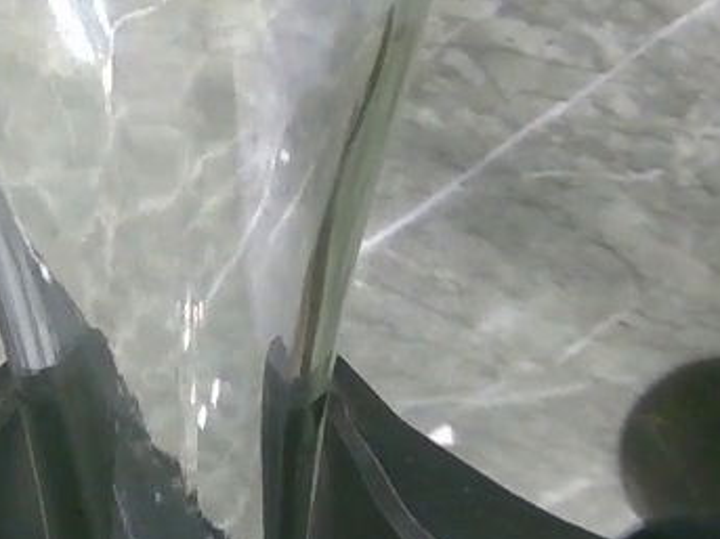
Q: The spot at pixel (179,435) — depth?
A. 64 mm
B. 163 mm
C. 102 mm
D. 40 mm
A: B
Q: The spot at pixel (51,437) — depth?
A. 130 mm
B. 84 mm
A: A
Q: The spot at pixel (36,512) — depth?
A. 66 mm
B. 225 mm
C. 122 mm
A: C
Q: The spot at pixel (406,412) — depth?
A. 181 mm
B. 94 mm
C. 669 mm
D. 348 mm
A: D
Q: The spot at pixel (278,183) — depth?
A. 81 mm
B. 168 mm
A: B
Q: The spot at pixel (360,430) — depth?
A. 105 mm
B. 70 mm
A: A
